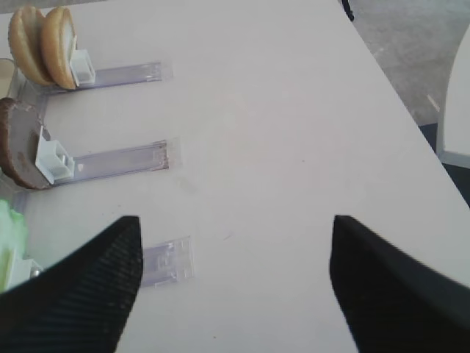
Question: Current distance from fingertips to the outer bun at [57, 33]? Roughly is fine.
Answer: 39 centimetres

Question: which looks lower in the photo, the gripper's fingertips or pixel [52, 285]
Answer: pixel [52, 285]

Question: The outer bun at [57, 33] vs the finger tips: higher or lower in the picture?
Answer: higher

